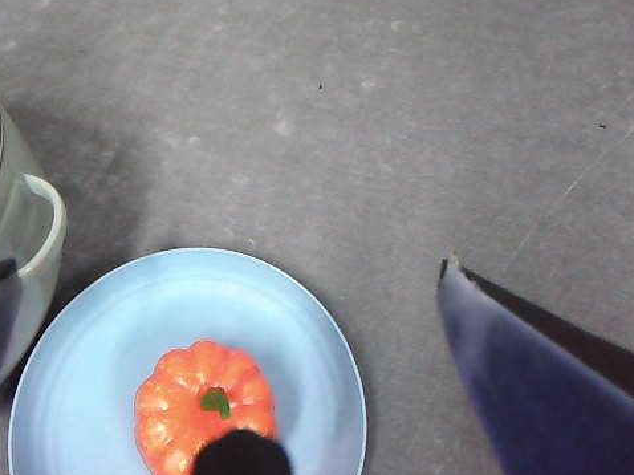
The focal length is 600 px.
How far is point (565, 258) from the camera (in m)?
0.407
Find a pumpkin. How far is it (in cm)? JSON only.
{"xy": [203, 419], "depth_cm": 29.9}
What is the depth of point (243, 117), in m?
0.494
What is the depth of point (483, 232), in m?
0.421
